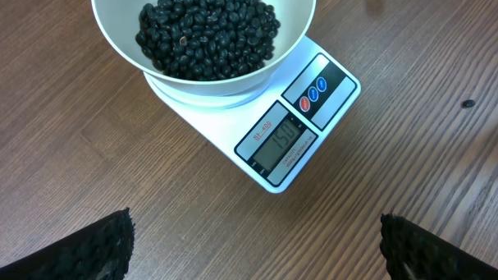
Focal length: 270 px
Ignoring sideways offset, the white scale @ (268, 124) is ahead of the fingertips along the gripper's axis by 16.8 centimeters.
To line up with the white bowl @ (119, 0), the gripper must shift left.
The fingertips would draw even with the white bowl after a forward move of 17.0 centimeters.
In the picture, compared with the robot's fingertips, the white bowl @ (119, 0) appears higher.
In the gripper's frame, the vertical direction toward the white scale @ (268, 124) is down.
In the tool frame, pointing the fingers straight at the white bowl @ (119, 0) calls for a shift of 11.7 centimeters to the left and 7.5 centimeters up.
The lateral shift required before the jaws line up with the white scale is 0.6 centimeters to the right.
